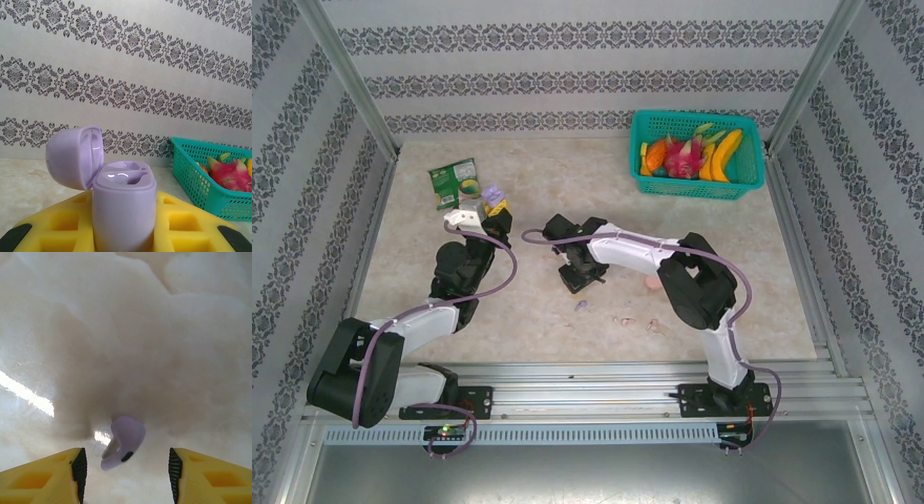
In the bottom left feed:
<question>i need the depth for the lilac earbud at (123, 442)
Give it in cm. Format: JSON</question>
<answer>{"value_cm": 10.5}</answer>
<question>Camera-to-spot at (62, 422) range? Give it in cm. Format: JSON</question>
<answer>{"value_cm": 10.0}</answer>
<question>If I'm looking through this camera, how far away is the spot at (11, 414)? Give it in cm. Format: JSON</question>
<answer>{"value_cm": 9.8}</answer>
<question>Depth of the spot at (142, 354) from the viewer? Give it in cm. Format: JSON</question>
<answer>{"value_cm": 9.2}</answer>
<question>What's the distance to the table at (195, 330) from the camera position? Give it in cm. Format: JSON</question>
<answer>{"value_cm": 9.0}</answer>
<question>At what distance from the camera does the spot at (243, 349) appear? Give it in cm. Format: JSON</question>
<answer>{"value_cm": 9.4}</answer>
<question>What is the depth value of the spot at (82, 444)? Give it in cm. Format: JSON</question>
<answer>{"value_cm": 10.5}</answer>
